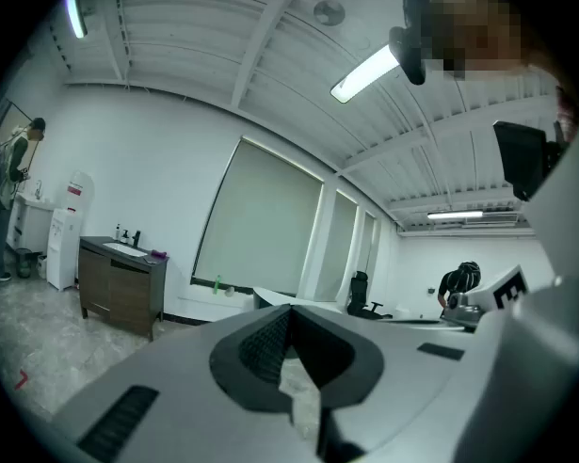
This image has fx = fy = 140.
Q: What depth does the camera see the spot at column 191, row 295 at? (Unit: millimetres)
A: 1341 millimetres.
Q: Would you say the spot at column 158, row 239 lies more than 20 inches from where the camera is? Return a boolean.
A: True
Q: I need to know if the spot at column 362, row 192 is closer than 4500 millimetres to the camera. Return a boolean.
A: True
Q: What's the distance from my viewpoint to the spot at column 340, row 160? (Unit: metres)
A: 2.242 metres.
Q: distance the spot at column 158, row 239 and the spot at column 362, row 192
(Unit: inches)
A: 138.6 inches.
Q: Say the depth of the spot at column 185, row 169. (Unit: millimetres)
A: 1349 millimetres.
